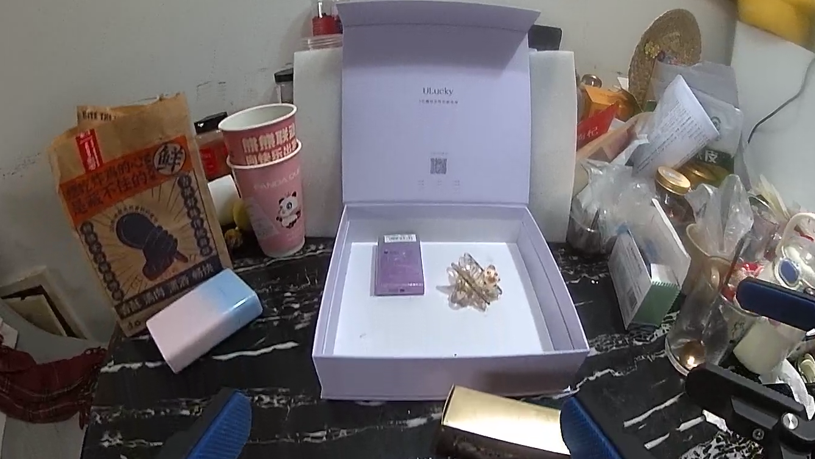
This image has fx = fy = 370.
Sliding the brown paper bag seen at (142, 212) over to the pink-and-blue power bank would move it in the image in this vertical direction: down.
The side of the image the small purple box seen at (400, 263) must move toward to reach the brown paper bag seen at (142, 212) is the left.
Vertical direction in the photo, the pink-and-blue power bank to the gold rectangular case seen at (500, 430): down.
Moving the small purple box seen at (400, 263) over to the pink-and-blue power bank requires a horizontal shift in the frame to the left.
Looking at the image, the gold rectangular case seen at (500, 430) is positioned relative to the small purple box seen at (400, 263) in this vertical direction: down.
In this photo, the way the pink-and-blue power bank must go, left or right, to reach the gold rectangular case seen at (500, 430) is right.
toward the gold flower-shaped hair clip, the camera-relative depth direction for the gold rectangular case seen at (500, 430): farther
